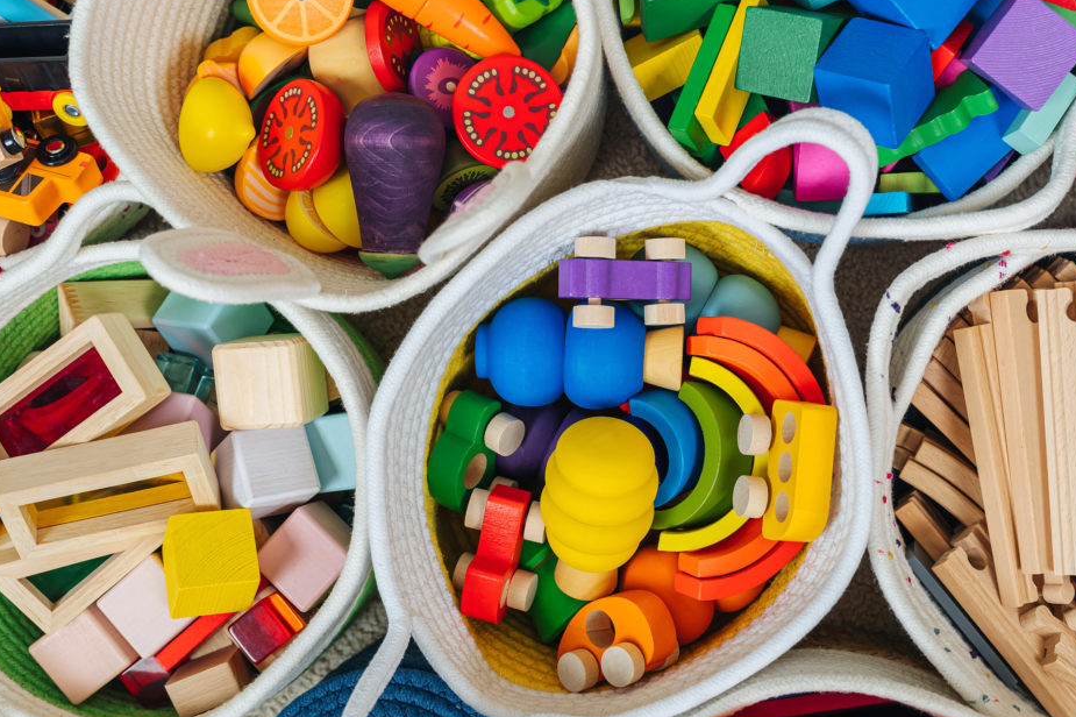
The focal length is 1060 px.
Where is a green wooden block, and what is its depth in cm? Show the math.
Location: (697, 86)
Edges: (685, 149), (720, 4)
Apparent span = sqrt((720 - 685)**2 + (149 - 4)**2) = 149 px
Real span ~ 5.9 cm
Depth = focal length * real span / apparent span = 1060 * 5.9 / 149 = 42.0 cm
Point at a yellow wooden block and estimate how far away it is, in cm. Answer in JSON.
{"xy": [721, 80], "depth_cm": 40.9}
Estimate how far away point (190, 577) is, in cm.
39.3
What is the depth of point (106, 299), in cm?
44.2
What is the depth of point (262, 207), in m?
0.443
